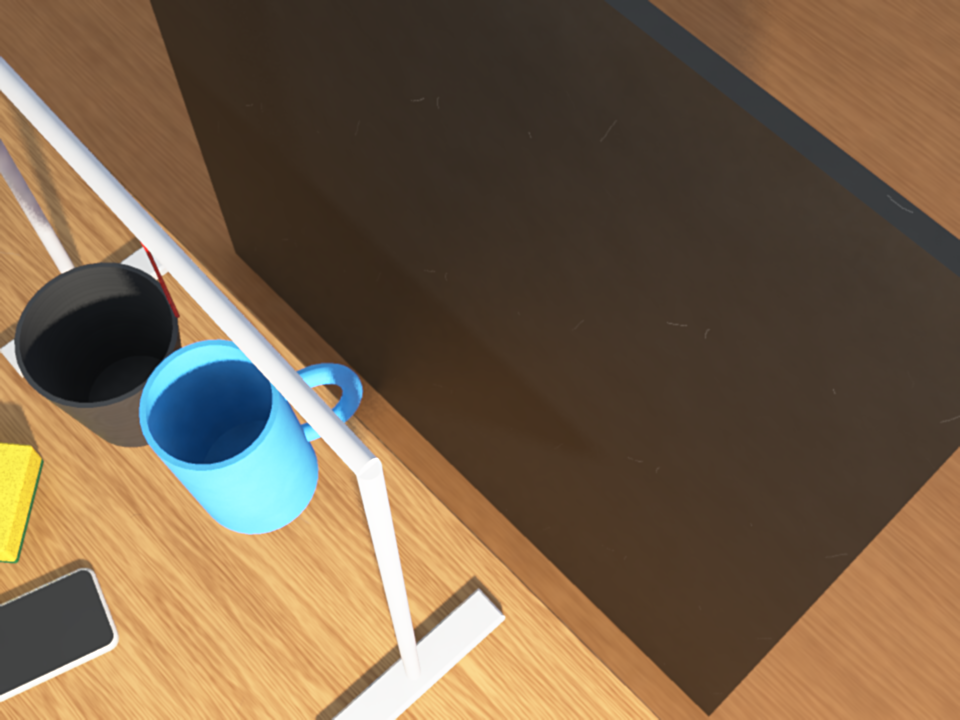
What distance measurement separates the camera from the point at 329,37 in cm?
118.8

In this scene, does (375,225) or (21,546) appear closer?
(21,546)

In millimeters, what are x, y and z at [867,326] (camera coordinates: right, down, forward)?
(250, -22, 832)

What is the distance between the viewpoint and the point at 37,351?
741 mm

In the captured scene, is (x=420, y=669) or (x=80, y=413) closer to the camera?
(x=80, y=413)

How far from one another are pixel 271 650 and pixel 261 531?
335 millimetres

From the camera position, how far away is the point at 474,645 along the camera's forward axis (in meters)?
0.982

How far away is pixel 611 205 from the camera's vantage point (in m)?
0.987

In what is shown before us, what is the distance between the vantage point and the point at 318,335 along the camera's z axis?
2005 millimetres

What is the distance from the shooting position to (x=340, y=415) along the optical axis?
671 mm

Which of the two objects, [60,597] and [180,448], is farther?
[60,597]

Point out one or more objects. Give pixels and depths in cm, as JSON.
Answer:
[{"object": "mug", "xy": [223, 420], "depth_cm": 69.1}]

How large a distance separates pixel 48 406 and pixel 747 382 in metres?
0.573

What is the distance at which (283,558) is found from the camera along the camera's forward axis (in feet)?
3.337

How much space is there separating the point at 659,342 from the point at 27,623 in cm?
55.2

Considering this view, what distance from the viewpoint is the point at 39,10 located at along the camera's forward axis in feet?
7.471

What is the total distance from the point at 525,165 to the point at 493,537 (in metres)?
0.913

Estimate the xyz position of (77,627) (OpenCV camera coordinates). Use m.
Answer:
(-0.308, 0.205, 0.985)
